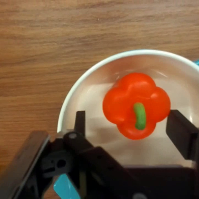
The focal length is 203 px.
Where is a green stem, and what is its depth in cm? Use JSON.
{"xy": [140, 116], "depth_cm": 15.3}
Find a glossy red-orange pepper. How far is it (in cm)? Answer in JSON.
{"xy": [123, 103], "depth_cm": 16.4}
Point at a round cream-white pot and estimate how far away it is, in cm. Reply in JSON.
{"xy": [182, 85], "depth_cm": 17.8}
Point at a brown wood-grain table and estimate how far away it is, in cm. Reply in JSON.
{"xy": [12, 36], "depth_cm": 21.8}
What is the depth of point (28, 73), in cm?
22.2
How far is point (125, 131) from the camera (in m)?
0.17
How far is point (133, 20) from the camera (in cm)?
20.6
